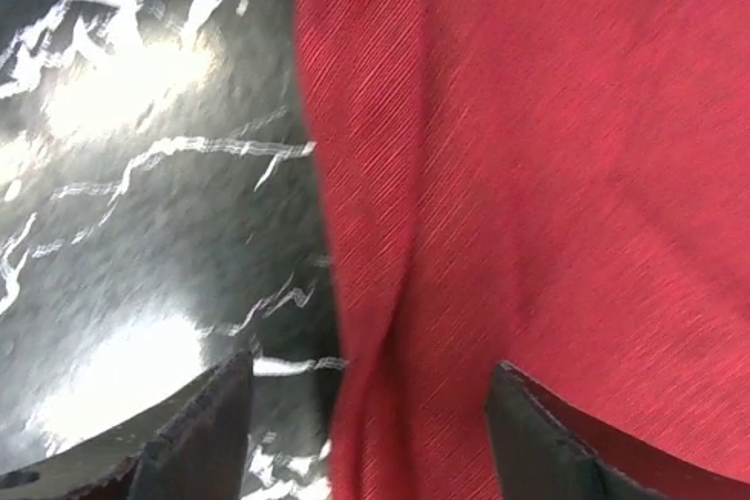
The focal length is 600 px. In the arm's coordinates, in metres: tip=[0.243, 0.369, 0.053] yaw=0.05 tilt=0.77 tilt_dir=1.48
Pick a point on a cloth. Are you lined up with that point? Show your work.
Cloth: pixel (583, 128)
Spot straight below the gripper: (348, 347)
Error right in the image: about 0.075 m
Error up in the image: about 0.067 m
Image right, in the arm's axes = (cos(yaw), sin(yaw)) = (cos(0.05), sin(0.05)) = (0.999, 0.050)
Image up, in the arm's axes = (-sin(yaw), cos(yaw)) = (-0.050, 0.999)
Move = error right * image right + error up * image up = 0.075 * (0.999, 0.050) + 0.067 * (-0.050, 0.999) = (0.072, 0.071) m
Target = tip + move = (0.243, 0.369) + (0.072, 0.071) = (0.315, 0.440) m
Length of the move = sqrt(0.072^2 + 0.071^2) = 0.101 m
Lined up (within 0.02 m)? 0.101 >= 0.02, so no
